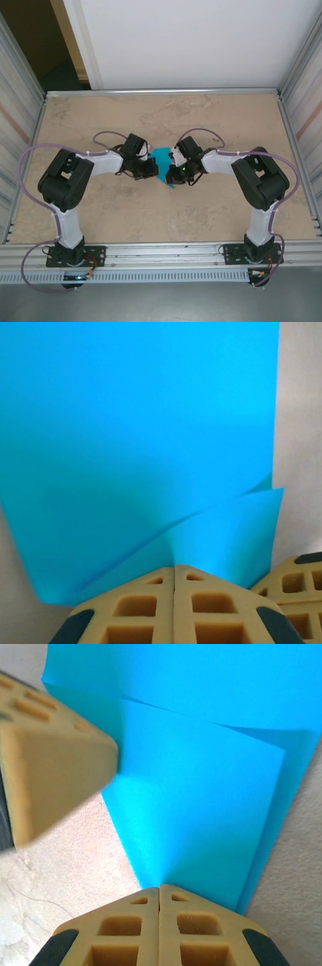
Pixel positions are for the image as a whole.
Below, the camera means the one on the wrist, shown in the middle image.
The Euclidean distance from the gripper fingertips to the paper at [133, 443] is 0.051m.
